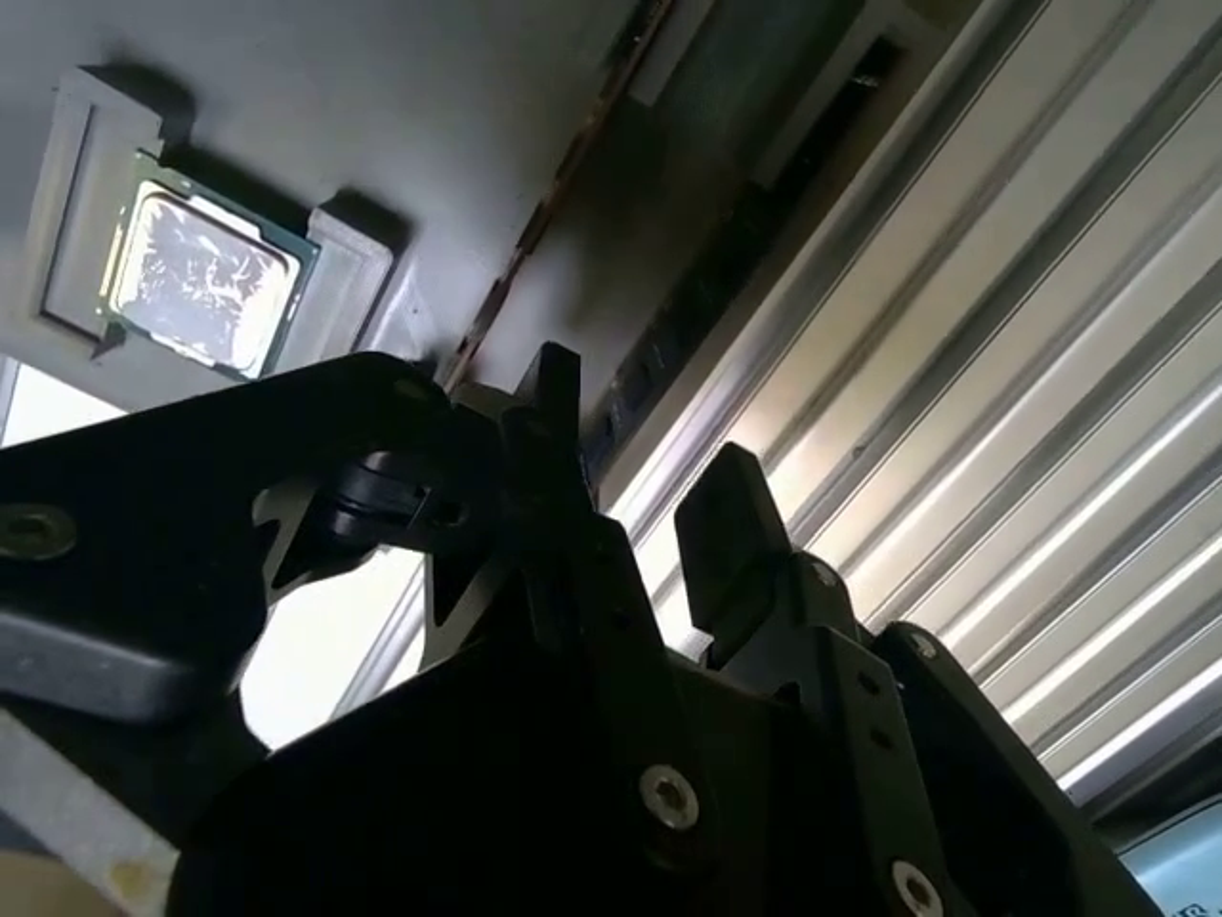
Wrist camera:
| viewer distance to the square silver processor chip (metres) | 0.152 |
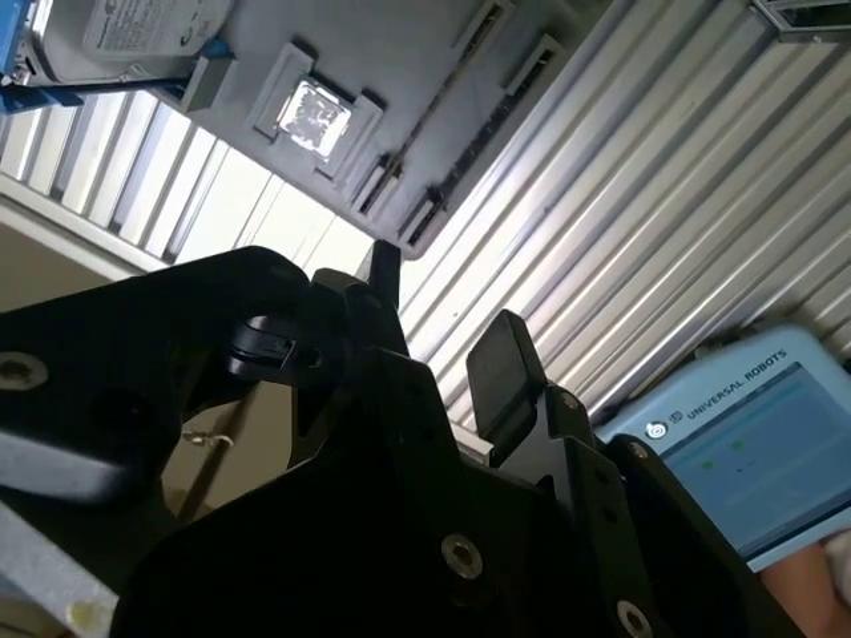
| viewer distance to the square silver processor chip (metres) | 0.306 |
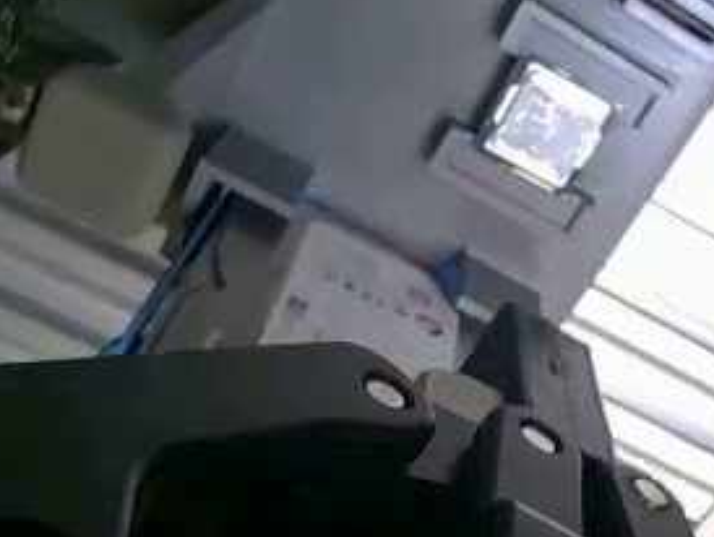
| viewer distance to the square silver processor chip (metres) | 0.338 |
